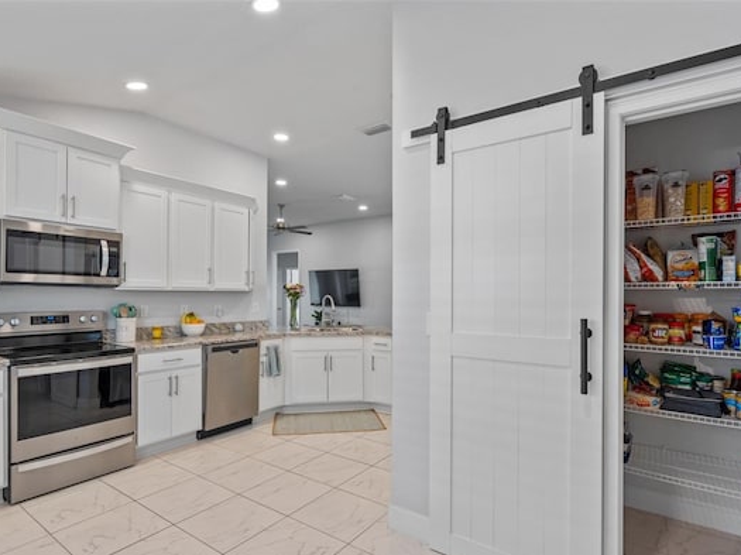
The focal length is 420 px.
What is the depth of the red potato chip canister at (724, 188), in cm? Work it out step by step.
Edges: (723, 169), (723, 213)
Physical size: about 21.4 cm
Size in the image = 213 - 169 = 44 px
Distance = focal length * physical size / size in the image = 420 * 21.4 / 44 = 204.3 cm
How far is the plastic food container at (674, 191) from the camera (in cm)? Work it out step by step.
Edges: (674, 171), (674, 218)
Physical size: about 24.8 cm
Size in the image = 218 - 171 = 47 px
Distance = focal length * physical size / size in the image = 420 * 24.8 / 47 = 221.6 cm
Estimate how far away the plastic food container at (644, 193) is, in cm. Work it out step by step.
Edges: (646, 173), (646, 220)
Physical size: about 25.5 cm
Size in the image = 220 - 173 = 47 px
Distance = focal length * physical size / size in the image = 420 * 25.5 / 47 = 227.9 cm
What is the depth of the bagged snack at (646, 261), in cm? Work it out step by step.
Edges: (632, 244), (653, 282)
Physical size: about 22.9 cm
Size in the image = sqrt((653 - 632)^2 + (282 - 244)^2) = 43 px
Distance = focal length * physical size / size in the image = 420 * 22.9 / 43 = 223.7 cm
